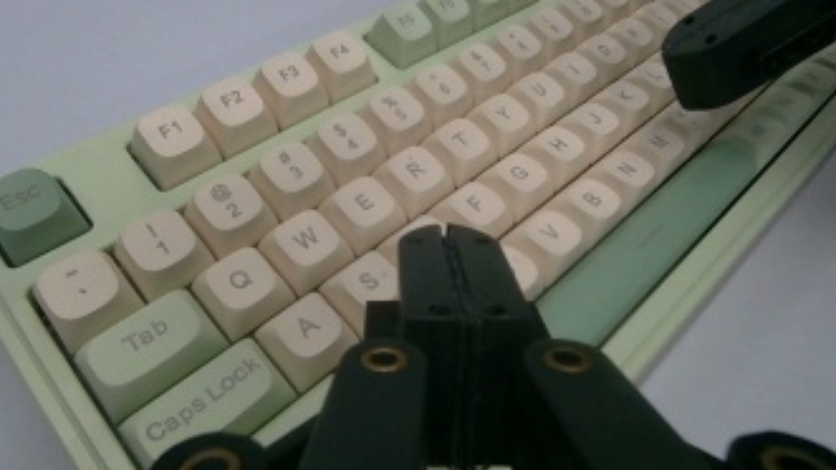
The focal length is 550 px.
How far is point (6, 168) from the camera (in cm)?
17.8
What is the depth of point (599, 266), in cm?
14.3
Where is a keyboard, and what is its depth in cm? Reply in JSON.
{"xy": [175, 259], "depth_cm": 12.5}
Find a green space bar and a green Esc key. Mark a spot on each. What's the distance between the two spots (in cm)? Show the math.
Green space bar: pixel (599, 291), depth ≈ 13.9 cm
Green Esc key: pixel (31, 216), depth ≈ 12.4 cm
Difference across the image ≈ 13.6 cm
Depth difference = 13.9 − 12.4 = 1.5 cm
Straight-line distance = √(difference across the image² + depth difference²) = √(13.6² + 1.5²) = 13.7 cm
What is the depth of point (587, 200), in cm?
15.4
